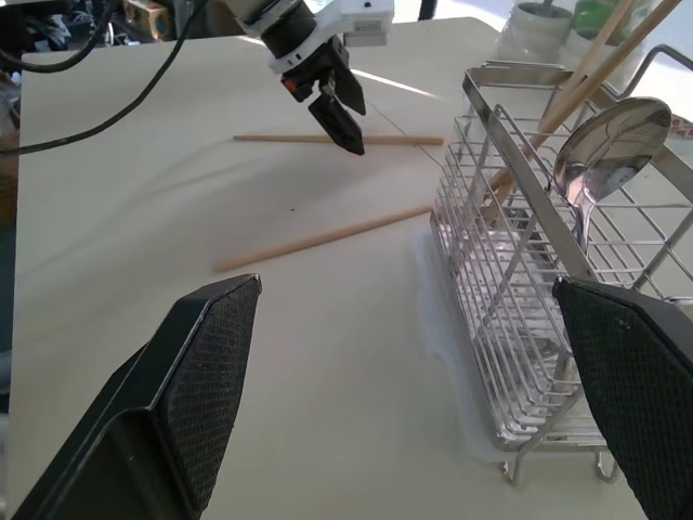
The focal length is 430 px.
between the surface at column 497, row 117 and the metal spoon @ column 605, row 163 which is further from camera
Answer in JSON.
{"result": "surface at column 497, row 117"}
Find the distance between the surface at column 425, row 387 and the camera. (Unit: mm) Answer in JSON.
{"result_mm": 264}
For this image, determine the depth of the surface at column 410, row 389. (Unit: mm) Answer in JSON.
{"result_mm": 263}
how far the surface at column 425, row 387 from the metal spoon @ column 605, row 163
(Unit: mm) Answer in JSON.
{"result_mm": 159}
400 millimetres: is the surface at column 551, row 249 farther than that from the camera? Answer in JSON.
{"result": false}
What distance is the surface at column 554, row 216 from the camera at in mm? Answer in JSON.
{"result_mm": 181}
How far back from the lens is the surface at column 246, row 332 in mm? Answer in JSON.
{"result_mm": 92}
